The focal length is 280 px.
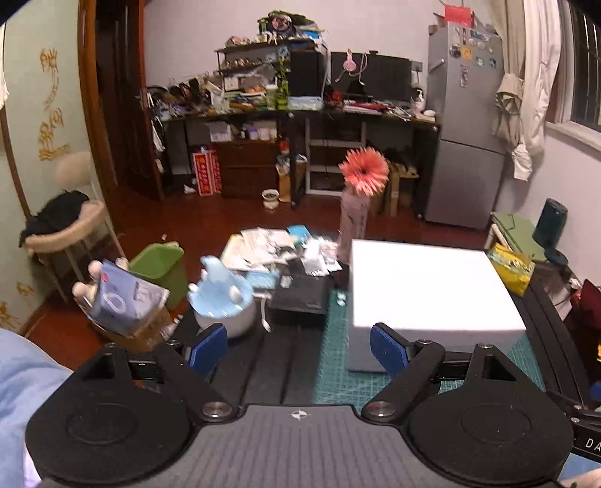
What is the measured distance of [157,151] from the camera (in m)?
1.885

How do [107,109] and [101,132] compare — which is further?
[107,109]

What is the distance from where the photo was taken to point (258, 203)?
2.079 metres

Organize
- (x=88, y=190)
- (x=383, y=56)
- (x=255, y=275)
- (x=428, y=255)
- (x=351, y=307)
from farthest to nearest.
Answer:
(x=383, y=56)
(x=88, y=190)
(x=255, y=275)
(x=428, y=255)
(x=351, y=307)

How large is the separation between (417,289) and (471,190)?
161.2 centimetres

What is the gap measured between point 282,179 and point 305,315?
163.4cm

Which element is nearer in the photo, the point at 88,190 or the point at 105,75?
the point at 88,190

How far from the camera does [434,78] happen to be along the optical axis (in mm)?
1421

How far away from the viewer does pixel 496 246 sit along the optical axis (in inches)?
23.41

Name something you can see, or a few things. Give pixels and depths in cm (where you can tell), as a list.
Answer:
- blue bag (120, 304): 76.6 cm
- black flat box (301, 295): 50.4 cm
- large closed white box (428, 289): 40.4 cm
- bottle (354, 216): 57.7 cm
- green bin (162, 263)

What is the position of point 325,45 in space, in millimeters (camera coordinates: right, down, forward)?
(181, -1566, 1559)

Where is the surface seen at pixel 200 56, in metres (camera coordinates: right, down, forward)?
(-0.833, -1.725, 1.761)

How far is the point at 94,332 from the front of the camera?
1.047 meters

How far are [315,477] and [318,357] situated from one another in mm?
423

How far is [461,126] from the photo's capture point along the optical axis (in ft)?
4.424

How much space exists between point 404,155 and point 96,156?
7.326 ft

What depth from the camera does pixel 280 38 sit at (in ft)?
5.018

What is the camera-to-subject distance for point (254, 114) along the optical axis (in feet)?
5.982
